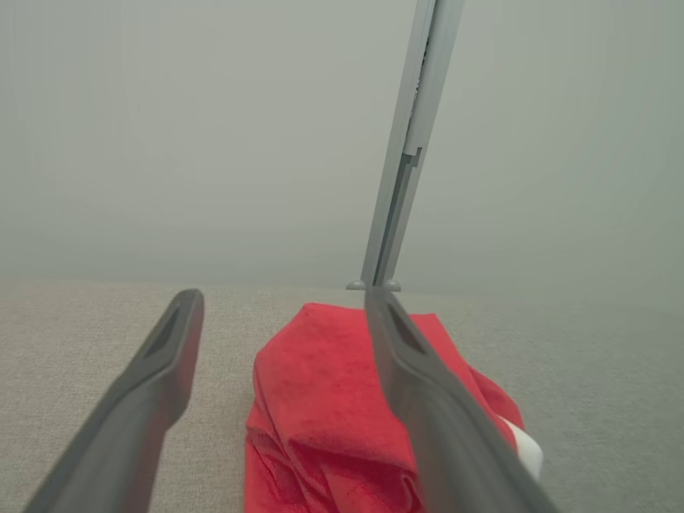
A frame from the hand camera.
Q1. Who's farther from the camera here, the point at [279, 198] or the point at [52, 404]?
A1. the point at [279, 198]

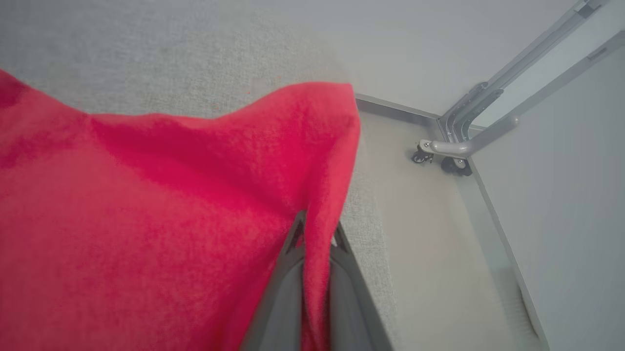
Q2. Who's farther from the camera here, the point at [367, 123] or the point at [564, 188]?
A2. the point at [367, 123]

